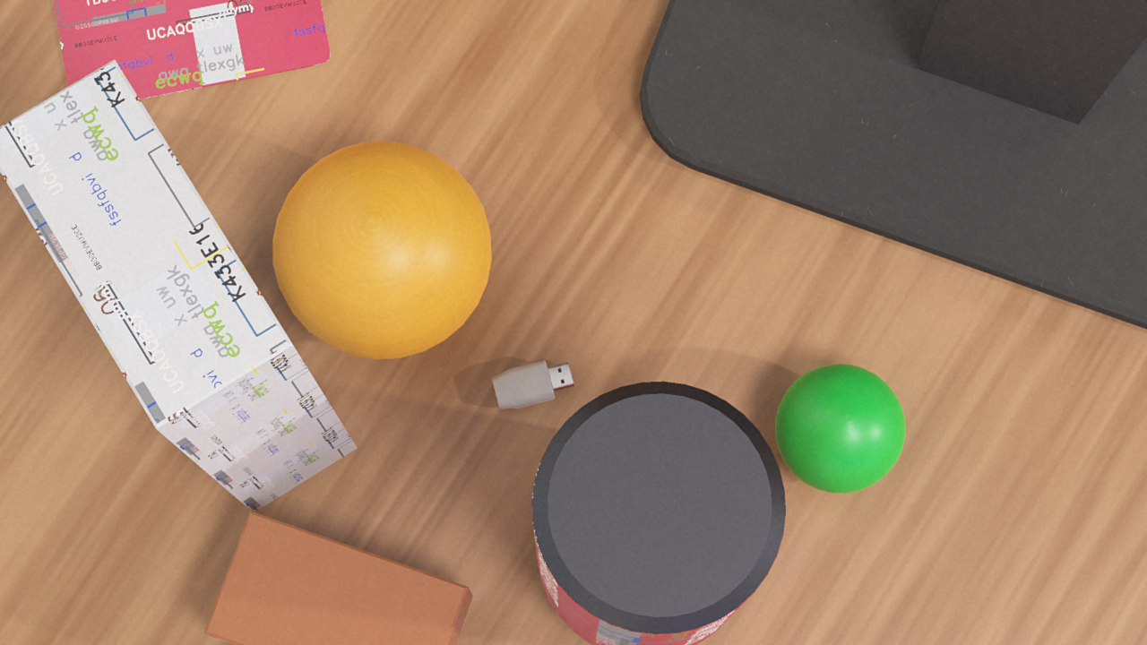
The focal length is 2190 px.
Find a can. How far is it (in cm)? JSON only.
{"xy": [655, 515], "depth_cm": 56.4}
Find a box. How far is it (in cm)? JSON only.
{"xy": [168, 290], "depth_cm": 52.9}
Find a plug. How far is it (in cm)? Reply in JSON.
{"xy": [530, 384], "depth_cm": 68.7}
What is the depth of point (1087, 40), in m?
0.638
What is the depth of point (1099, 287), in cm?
69.2
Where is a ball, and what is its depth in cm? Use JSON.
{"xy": [382, 250], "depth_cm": 63.6}
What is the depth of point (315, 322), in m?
0.653
